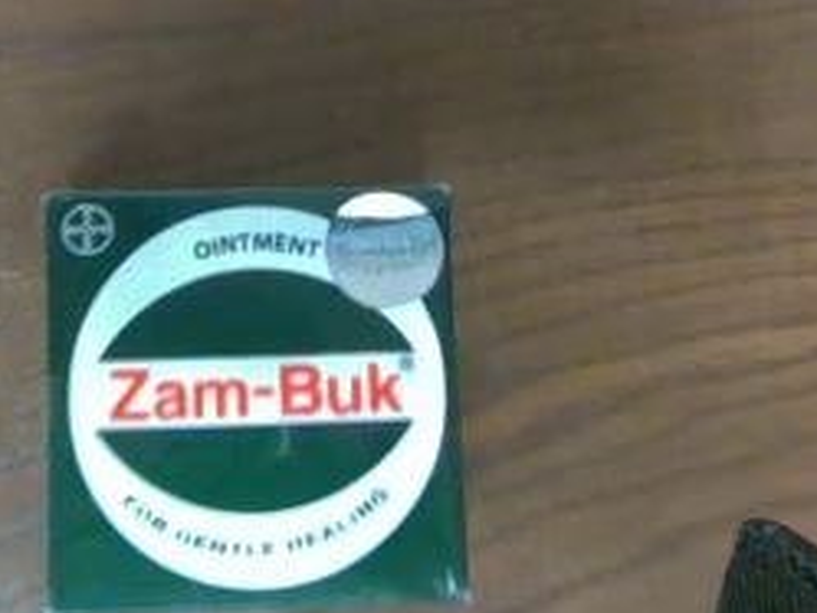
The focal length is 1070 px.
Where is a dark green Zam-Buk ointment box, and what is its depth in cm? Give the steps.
Position in the image: (257, 483)
Edge pixels: (244, 192), (257, 608)
Span in the image = √((257 − 244)² + (608 − 192)²) = 416 px
Actual span ≈ 6.0 cm
Distance = focal length × actual span / span in the image = 1070 × 6.0 / 416 = 15.4 cm
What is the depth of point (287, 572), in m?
0.15
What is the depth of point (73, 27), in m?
0.19
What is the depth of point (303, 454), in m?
0.15
